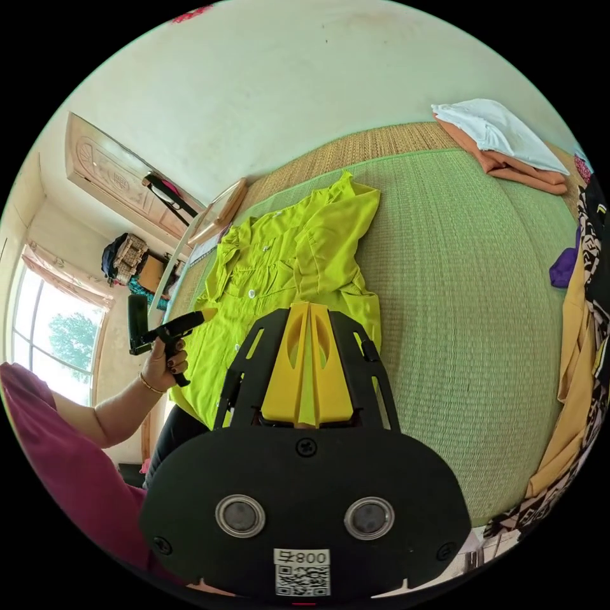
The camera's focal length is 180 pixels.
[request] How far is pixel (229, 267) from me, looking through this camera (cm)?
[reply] 49.2 cm
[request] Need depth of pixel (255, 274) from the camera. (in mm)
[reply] 422 mm
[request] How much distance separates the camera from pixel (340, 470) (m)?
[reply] 0.037 m
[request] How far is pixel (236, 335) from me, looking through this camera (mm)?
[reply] 371 mm
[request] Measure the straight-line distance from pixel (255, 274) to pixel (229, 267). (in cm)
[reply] 12.7 cm
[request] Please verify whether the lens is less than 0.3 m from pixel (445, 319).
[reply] yes
